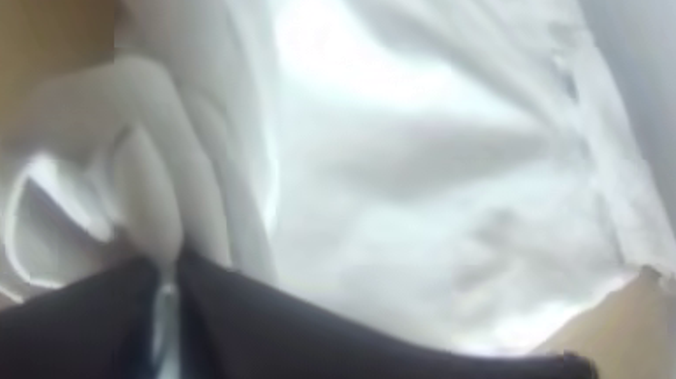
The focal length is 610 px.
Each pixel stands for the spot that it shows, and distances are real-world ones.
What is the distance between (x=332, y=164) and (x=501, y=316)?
0.450ft

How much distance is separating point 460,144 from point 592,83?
0.510 ft

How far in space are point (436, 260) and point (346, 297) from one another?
58mm

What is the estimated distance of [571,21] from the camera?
48.1 centimetres

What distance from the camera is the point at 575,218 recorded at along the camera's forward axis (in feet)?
1.354

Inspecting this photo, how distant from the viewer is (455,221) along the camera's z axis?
35.4 cm

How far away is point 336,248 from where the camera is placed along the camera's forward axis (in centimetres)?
32.4

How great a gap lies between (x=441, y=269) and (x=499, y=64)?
0.166 m

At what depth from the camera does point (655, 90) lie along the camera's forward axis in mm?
566

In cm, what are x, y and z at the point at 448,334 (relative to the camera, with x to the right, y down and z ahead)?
(6.5, 8.2, 33.4)

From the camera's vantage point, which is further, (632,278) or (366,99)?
(632,278)

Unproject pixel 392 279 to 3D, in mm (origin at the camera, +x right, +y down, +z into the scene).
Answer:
(31, 50, 332)

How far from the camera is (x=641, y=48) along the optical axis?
0.568 meters

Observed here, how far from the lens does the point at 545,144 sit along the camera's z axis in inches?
16.14

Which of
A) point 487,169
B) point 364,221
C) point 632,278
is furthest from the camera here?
point 632,278

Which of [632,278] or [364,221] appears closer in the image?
[364,221]

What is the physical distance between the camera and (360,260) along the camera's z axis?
32.9 cm

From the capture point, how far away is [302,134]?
1.078ft

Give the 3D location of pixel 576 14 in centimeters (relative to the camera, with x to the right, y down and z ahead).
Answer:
(21.7, -14.1, 48.7)

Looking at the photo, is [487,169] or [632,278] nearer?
[487,169]

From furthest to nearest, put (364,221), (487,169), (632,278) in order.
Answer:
(632,278)
(487,169)
(364,221)

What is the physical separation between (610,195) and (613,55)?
9.62 inches

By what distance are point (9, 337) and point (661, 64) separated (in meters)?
0.637
